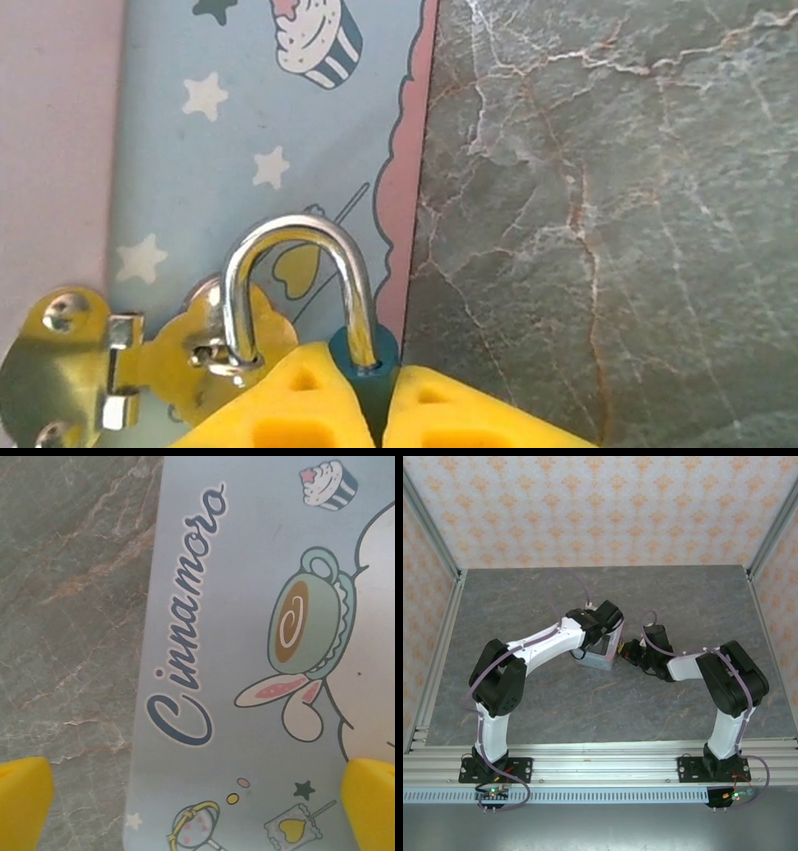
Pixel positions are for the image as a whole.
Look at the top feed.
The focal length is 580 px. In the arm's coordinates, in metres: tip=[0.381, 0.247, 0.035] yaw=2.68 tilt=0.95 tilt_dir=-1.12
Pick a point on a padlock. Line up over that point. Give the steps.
Padlock: pixel (354, 282)
Spot straight below the gripper: (464, 372)
Gap right in the image ≈ 0.003 m
Gap up in the image ≈ 0.019 m
Image right, in the arm's axes = (cos(yaw), sin(yaw)) = (cos(2.68), sin(2.68)) = (-0.895, 0.445)
Image up, in the arm's axes = (-sin(yaw), cos(yaw)) = (-0.445, -0.895)
Move = gap right × image right + gap up × image up = 0.003 × (-0.895, 0.445) + 0.019 × (-0.445, -0.895) = (-0.011, -0.016) m
Target = tip + move = (0.381, 0.247) + (-0.011, -0.016) = (0.370, 0.231) m
Length of the move = √((-0.011)² + (-0.016)²) = 0.019 m
Lined up before the move (within 0.02 m)? 0.019 < 0.02, so yes
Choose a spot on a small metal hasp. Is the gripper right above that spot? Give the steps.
Small metal hasp: pixel (56, 376)
Spot straight below the gripper: (464, 372)
Gap right in the image ≈ -0.012 m
Gap up in the image ≈ 0.009 m
Image right, in the arm's axes = (cos(yaw), sin(yaw)) = (cos(2.68), sin(2.68)) = (-0.895, 0.445)
Image up, in the arm's axes = (-sin(yaw), cos(yaw)) = (-0.445, -0.895)
Move = gap right × image right + gap up × image up = -0.012 × (-0.895, 0.445) + 0.009 × (-0.445, -0.895) = (0.007, -0.013) m
Target = tip + move = (0.381, 0.247) + (0.007, -0.013) = (0.388, 0.234) m
Length of the move = √(0.007² + (-0.013)²) = 0.015 m
Lined up (within 0.02 m)? 0.015 < 0.02, so yes
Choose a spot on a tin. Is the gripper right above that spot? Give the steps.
Tin: pixel (256, 108)
Spot straight below the gripper: (464, 372)
Gap right in the image ≈ -0.007 m
Gap up in the image ≈ 0.045 m
Image right, in the arm's axes = (cos(yaw), sin(yaw)) = (cos(2.68), sin(2.68)) = (-0.895, 0.445)
Image up, in the arm's axes = (-sin(yaw), cos(yaw)) = (-0.445, -0.895)
Move = gap right × image right + gap up × image up = -0.007 × (-0.895, 0.445) + 0.045 × (-0.445, -0.895) = (-0.014, -0.043) m
Target = tip + move = (0.381, 0.247) + (-0.014, -0.043) = (0.367, 0.204) m
Length of the move = √((-0.014)² + (-0.043)²) = 0.045 m
Lined up (within 0.02 m)? 0.045 ≥ 0.02, so no
